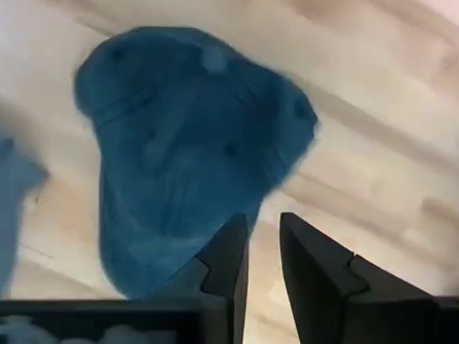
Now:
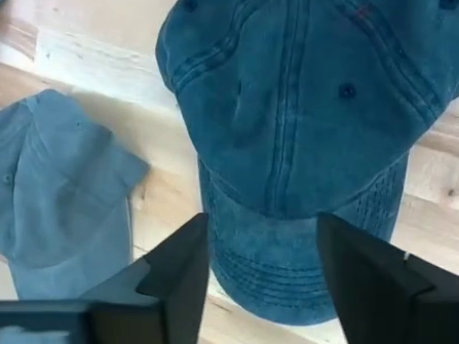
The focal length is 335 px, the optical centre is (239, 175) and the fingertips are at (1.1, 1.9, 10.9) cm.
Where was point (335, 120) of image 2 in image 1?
[223, 168]
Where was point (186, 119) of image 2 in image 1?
[103, 150]
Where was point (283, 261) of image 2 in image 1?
[171, 267]
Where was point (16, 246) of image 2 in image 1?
out of view
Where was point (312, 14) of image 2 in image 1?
[215, 96]
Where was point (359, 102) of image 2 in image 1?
[238, 157]
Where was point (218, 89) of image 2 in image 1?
[132, 130]
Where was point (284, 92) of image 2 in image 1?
[189, 143]
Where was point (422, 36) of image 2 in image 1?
[282, 130]
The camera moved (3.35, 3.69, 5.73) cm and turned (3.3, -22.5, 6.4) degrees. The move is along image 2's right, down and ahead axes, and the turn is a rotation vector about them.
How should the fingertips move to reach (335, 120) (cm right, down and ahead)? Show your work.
Match in image 1: (223, 168)
Lens distortion: small
Without the rotation = (223, 168) rotated by (-3.3, 22.5, -6.4) degrees = (360, 182)
Disparity in y = 182 - 120 = 62 px
Pixels from centre = 182 - 175 = 7 px
Depth = (focal length * move down - pixels from centre * move ahead) / disparity = (335 * 3.69 - 7 * 5.73) / 62 = (1236.15 - 40.11) / 62 = 1196.04 / 62 = 19.3 cm
Right of the camera = (x - centre x) * depth / focal length = (335 - 239) * 19.3 / 335 = 5.5 cm
Down from the camera = (y - centre y) * depth / focal length = (120 - 175) * 19.3 / 335 = -3.2 cm
From the fingertips = (right, down, depth) - fingertips = (5.5, -3.2, 19.3) - (1.1, 1.9, 10.9) = (4.4, -5.1, 8.4) cm
Between the fingers? no
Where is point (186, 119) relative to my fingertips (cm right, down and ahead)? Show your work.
Match in image 1: (103, 150)
Lens distortion: small
Without the rotation = (103, 150) rotated by (-3.3, 22.5, -6.4) degrees = (241, 178)
Disparity in y = 178 - 119 = 59 px
Pixels from centre = 178 - 175 = 3 px
Depth = (focal length * move down - pixels from centre * move ahead) / disparity = (335 * 3.69 - 3 * 5.73) / 59 = (1236.15 - 17.19) / 59 = 1218.96 / 59 = 20.7 cm
Right of the camera = (x - centre x) * depth / focal length = (186 - 239) * 20.7 / 335 = -3.3 cm
Down from the camera = (y - centre y) * depth / focal length = (119 - 175) * 20.7 / 335 = -3.5 cm
From the fingertips = (right, down, depth) - fingertips = (-3.3, -3.5, 20.7) - (1.1, 1.9, 10.9) = (-4.4, -5.4, 9.8) cm
Between the fingers? no
